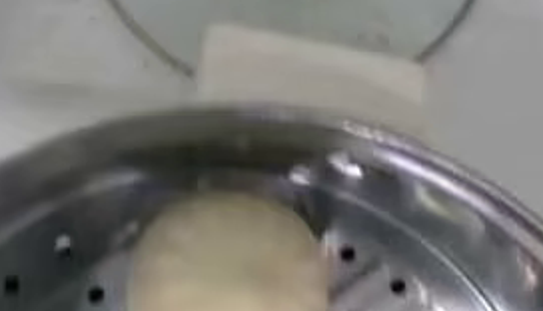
1. For the surface at <58, 104> and the surface at <64, 218>, whose distance to the camera is larger?
surface at <58, 104>
2. Compute the depth of the surface at <154, 96> in camera coordinates. [millimetres] No need to be exact.
415
3. How far away does the surface at <234, 178> sit from the point where this was shot (millimetres)? No need to be exact.
267
4. Check whether the distance from the camera to the surface at <190, 66> is below 800 millimetres.
yep
